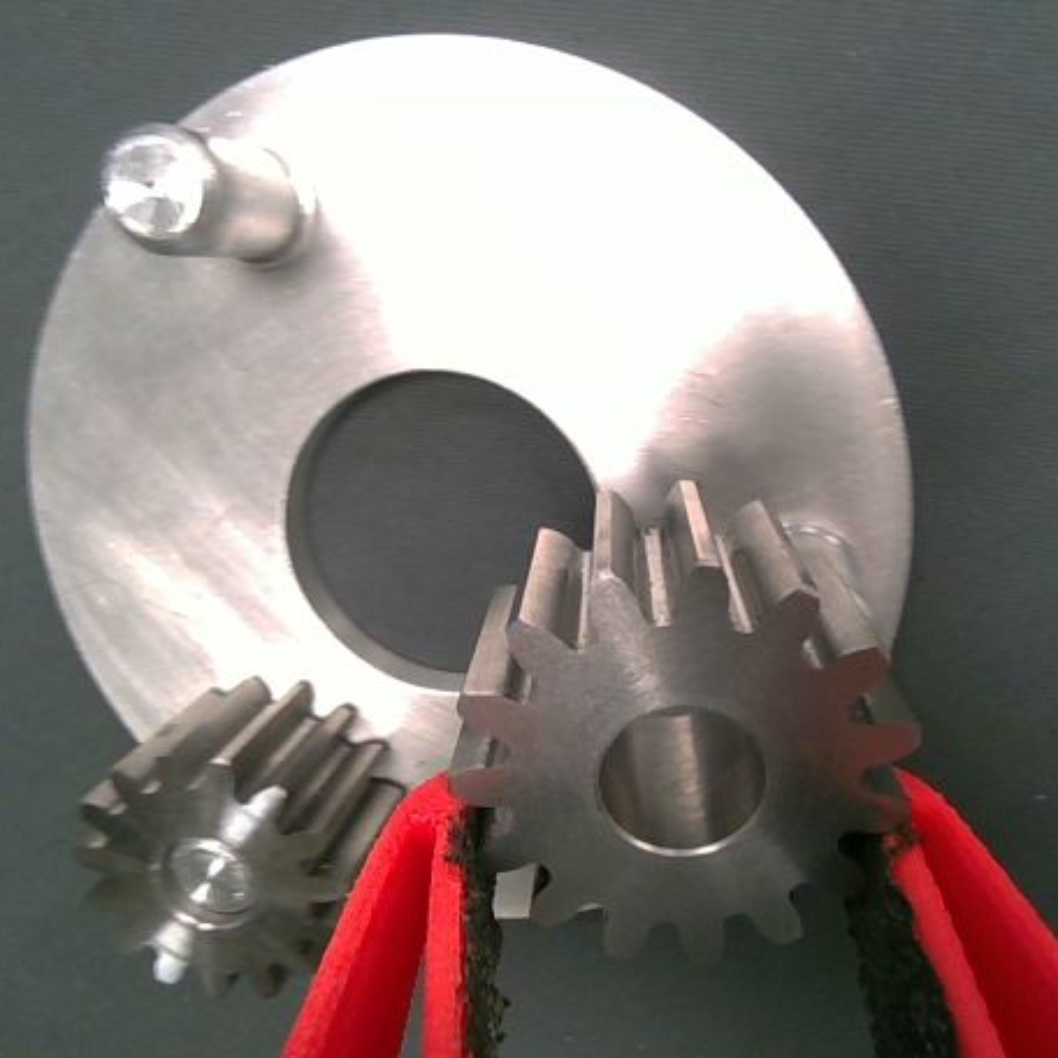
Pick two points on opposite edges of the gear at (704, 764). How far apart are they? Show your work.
Actual size: about 3.9 cm
Edges: (521, 591), (830, 882)
Size in pixels = sqrt((830 - 521)^2 + (882 - 591)^2) = 424 px
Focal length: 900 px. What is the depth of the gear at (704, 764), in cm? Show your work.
Distance = focal length * actual size / size in pixels = 900 * 3.9 / 424 = 8.3 cm
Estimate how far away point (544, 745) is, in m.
0.079
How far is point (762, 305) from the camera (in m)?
0.120
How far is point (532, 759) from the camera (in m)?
0.080
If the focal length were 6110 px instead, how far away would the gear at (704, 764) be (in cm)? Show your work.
Distance = focal length * actual size / size in pixels = 6110 * 3.9 / 424 = 56.2 cm
